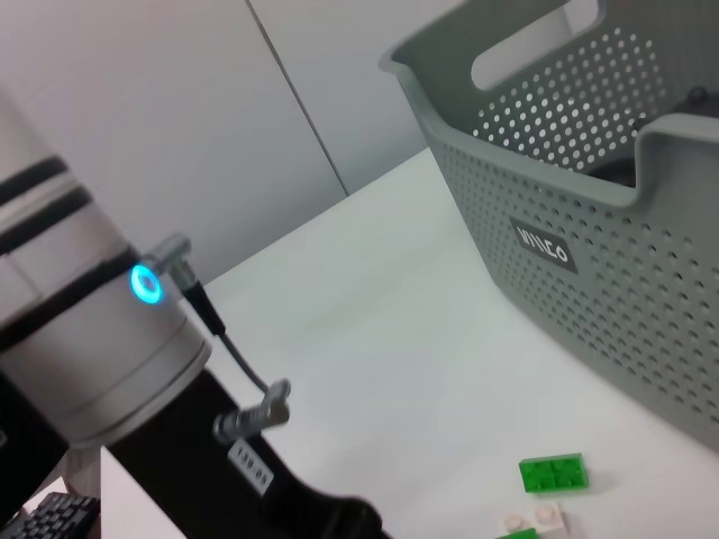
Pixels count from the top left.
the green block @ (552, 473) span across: 18 mm
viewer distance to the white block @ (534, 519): 342 mm
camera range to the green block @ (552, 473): 358 mm
